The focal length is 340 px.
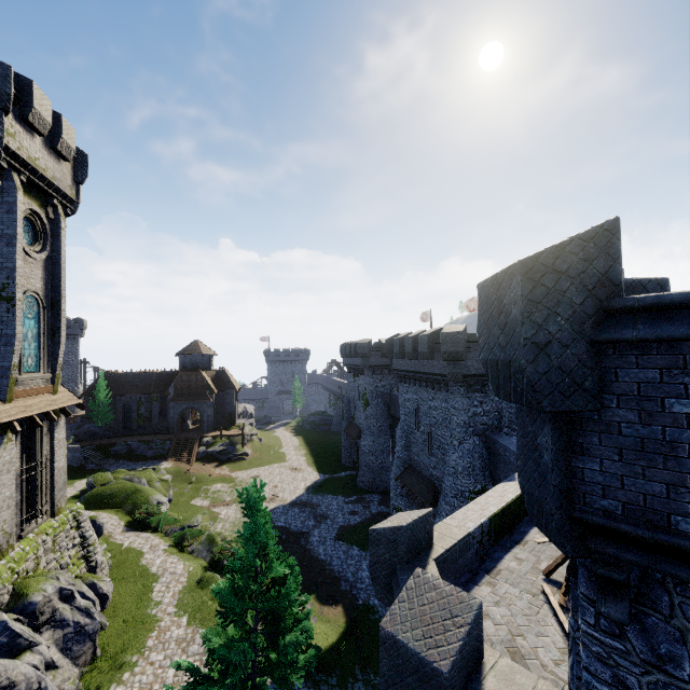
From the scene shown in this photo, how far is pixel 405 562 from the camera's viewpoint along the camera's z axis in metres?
8.64

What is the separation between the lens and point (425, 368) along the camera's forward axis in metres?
25.0

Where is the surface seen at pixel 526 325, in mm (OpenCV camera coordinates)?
(2131, -234, 4047)

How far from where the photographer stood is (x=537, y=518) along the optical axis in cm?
476

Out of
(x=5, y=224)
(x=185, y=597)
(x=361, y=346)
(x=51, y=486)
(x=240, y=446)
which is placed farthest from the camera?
(x=240, y=446)

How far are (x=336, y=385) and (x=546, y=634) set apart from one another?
6355cm

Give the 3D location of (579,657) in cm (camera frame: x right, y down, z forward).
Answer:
(348, 463, 512)

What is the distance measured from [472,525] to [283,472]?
3812cm

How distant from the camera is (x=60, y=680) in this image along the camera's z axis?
44.0 ft

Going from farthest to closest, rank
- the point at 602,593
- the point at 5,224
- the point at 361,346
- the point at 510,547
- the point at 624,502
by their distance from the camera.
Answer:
the point at 361,346
the point at 5,224
the point at 510,547
the point at 602,593
the point at 624,502

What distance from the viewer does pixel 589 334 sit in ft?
13.2

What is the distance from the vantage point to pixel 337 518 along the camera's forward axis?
109 ft

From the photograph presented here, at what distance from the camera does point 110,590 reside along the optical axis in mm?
18688

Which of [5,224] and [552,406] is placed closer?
[552,406]

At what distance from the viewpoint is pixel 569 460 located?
4230 millimetres

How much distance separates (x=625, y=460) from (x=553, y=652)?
630 cm

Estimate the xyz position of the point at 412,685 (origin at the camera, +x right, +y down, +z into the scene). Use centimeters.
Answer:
(109, 552, 559)

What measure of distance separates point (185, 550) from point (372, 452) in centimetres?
2123

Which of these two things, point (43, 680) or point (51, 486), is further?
point (51, 486)

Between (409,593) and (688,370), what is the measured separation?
5.82 metres

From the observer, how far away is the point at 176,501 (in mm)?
36281

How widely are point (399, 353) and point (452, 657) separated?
23676mm

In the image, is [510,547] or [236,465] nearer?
[510,547]
